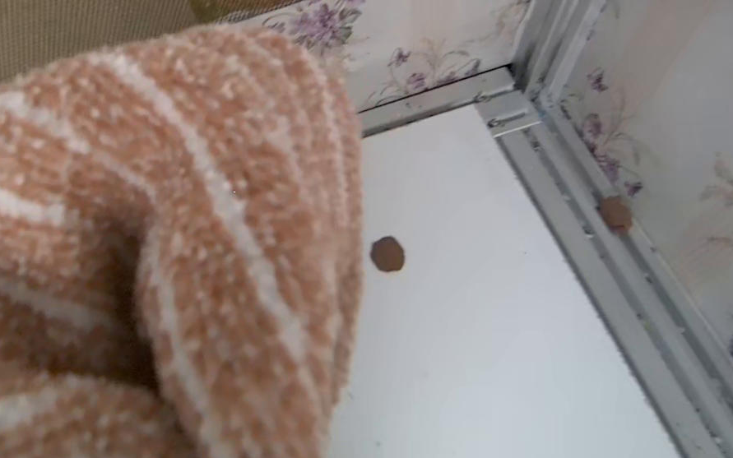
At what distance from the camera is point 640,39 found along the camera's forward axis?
0.522 meters

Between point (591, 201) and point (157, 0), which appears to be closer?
point (157, 0)

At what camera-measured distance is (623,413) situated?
49.8 centimetres

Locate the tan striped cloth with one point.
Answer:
(29, 293)

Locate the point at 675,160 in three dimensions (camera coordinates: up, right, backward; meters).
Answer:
(0.059, 0.242, -0.546)

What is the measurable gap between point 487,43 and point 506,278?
0.226 m

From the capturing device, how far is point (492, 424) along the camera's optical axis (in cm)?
48.6

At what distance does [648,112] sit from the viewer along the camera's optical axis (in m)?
0.551

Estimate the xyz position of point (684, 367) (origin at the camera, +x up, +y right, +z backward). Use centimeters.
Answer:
(-9.7, 23.8, -55.2)

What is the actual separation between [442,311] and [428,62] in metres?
0.235

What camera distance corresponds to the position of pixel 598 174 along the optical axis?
0.622 metres

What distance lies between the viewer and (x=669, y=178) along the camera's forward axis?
56.1 centimetres

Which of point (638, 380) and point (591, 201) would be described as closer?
point (638, 380)

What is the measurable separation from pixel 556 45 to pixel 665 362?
0.270 meters

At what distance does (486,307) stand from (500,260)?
0.042 meters

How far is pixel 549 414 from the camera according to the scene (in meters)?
0.493

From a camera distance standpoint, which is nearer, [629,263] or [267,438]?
[267,438]

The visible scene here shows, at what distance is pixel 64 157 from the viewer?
7.4 centimetres
